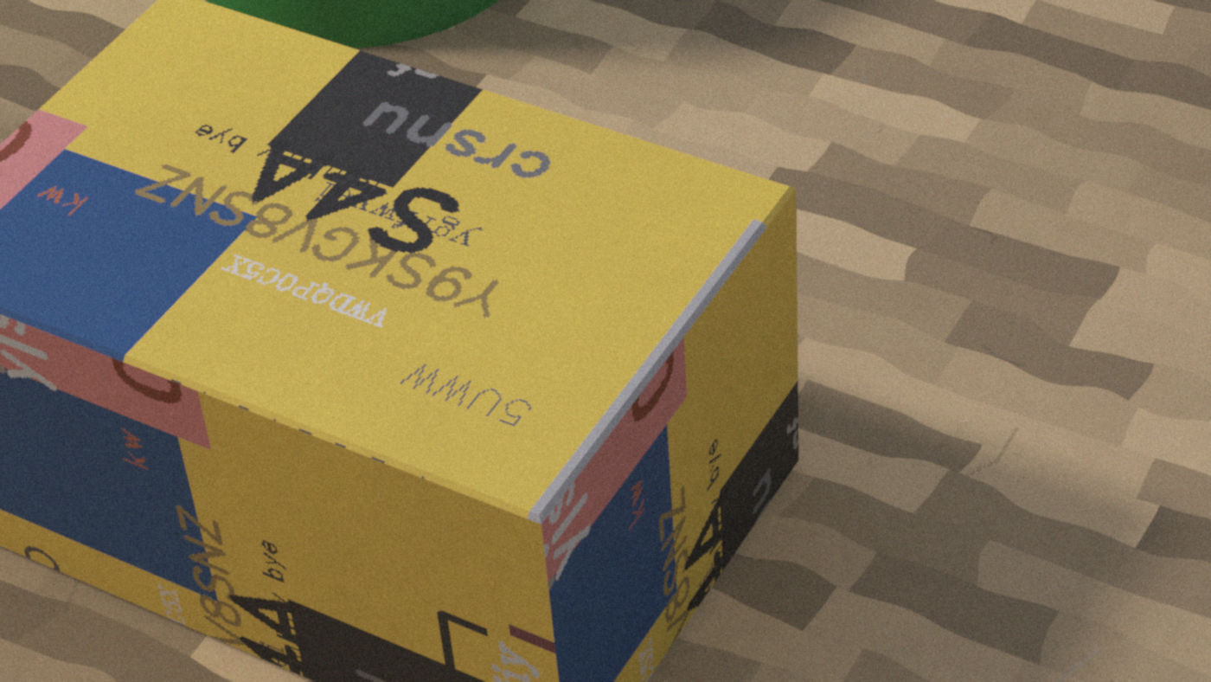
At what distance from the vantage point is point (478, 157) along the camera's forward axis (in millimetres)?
429

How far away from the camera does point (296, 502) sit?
1.314 ft

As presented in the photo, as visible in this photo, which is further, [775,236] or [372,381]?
[775,236]

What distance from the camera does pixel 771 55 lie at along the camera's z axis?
21.57 inches

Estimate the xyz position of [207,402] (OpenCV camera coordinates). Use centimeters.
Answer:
(-6.0, 0.9, 39.5)

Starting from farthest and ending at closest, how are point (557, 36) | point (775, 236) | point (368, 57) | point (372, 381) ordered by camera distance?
point (557, 36) > point (368, 57) > point (775, 236) > point (372, 381)

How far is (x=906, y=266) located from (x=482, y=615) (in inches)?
5.54

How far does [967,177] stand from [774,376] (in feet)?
0.318

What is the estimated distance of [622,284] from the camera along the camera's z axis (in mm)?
405

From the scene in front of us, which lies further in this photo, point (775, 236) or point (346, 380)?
point (775, 236)

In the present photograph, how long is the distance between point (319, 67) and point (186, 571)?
8.8 cm

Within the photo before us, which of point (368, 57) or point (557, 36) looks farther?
point (557, 36)

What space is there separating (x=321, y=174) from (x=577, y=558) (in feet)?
0.274

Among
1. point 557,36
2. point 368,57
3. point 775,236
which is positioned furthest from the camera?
point 557,36

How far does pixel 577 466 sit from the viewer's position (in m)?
0.378

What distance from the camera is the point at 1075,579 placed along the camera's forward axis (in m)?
0.441

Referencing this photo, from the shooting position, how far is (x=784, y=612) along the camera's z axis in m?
0.440

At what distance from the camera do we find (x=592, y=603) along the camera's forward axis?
0.397 metres

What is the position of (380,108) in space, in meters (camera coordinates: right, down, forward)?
(-0.038, -0.039, 0.439)

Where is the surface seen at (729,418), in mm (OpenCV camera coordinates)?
(20, 13, 425)

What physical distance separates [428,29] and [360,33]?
0.015m

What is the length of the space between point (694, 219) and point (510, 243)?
0.029 metres

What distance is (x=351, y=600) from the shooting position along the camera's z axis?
0.411 m
